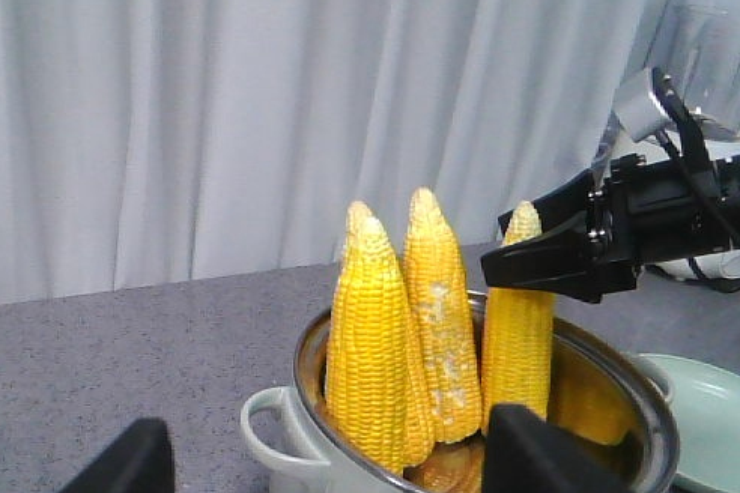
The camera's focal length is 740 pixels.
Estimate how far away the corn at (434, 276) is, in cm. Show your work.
True span ≈ 17.9 cm
Opposite edges: (419, 190), (464, 437)
Span in pixels = √((464 − 419)² + (437 − 190)²) = 251 px
Distance from the camera = focal length × true span / span in pixels = 740 × 17.9 / 251 = 52.8 cm
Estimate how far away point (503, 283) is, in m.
0.491
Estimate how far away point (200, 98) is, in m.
0.739
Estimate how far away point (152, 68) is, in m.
0.672
